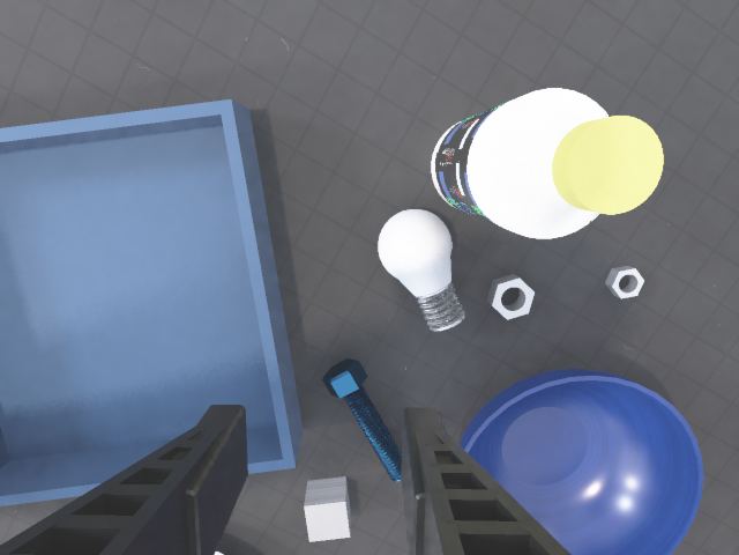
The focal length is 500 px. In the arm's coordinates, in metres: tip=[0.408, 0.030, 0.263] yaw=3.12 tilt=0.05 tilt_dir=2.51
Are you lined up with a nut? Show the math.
Nut: pixel (522, 298)
Where the gripper would land: (342, 268)
Offset right in the image ≈ 0.122 m
Offset up in the image ≈ -0.018 m
Image right, in the arm's axes = (cos(yaw), sin(yaw)) = (cos(3.12), sin(3.12)) = (-1.000, 0.022)
Image up, in the arm's axes = (-sin(yaw), cos(yaw)) = (-0.022, -1.000)
Move = offset right * image right + offset up * image up = 0.122 * (-1.000, 0.022) + (-0.018) * (-0.022, -1.000) = (-0.122, 0.021) m
Target = tip + move = (0.408, 0.030) + (-0.122, 0.021) = (0.286, 0.051) m
Distance to move = sqrt((-0.122)^2 + 0.021^2) = 0.124 m
Lined up (within 0.02 m)? 0.124 >= 0.02, so no
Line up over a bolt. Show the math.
Bolt: pixel (365, 412)
Where the gripper would land: (342, 268)
Offset right in the image ≈ 0.017 m
Offset up in the image ≈ -0.097 m
Image right, in the arm's axes = (cos(yaw), sin(yaw)) = (cos(3.12), sin(3.12)) = (-1.000, 0.022)
Image up, in the arm's axes = (-sin(yaw), cos(yaw)) = (-0.022, -1.000)
Move = offset right * image right + offset up * image up = 0.017 * (-1.000, 0.022) + (-0.097) * (-0.022, -1.000) = (-0.015, 0.097) m
Target = tip + move = (0.408, 0.030) + (-0.015, 0.097) = (0.393, 0.127) m
Distance to move = sqrt((-0.015)^2 + 0.097^2) = 0.098 m
Already lined up (within 0.02 m)? 0.098 >= 0.02, so no
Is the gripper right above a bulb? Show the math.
Bulb: pixel (423, 264)
Where the gripper would land: (342, 268)
Offset right in the image ≈ 0.049 m
Offset up in the image ≈ 0.012 m
Image right, in the arm's axes = (cos(yaw), sin(yaw)) = (cos(3.12), sin(3.12)) = (-1.000, 0.022)
Image up, in the arm's axes = (-sin(yaw), cos(yaw)) = (-0.022, -1.000)
Move = offset right * image right + offset up * image up = 0.049 * (-1.000, 0.022) + 0.012 * (-0.022, -1.000) = (-0.049, -0.011) m
Target = tip + move = (0.408, 0.030) + (-0.049, -0.011) = (0.359, 0.019) m
Distance to move = sqrt((-0.049)^2 + (-0.011)^2) = 0.050 m
Lined up (within 0.02 m)? 0.050 >= 0.02, so no
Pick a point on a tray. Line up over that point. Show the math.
Tray: pixel (135, 296)
Where the gripper would land: (342, 268)
Offset right in the image ≈ -0.138 m
Offset up in the image ≈ -0.020 m
Image right, in the arm's axes = (cos(yaw), sin(yaw)) = (cos(3.12), sin(3.12)) = (-1.000, 0.022)
Image up, in the arm's axes = (-sin(yaw), cos(yaw)) = (-0.022, -1.000)
Move = offset right * image right + offset up * image up = -0.138 * (-1.000, 0.022) + (-0.020) * (-0.022, -1.000) = (0.138, 0.017) m
Target = tip + move = (0.408, 0.030) + (0.138, 0.017) = (0.546, 0.047) m
Distance to move = sqrt(0.138^2 + 0.017^2) = 0.139 m
Already lined up (within 0.02 m)? 0.139 >= 0.02, so no
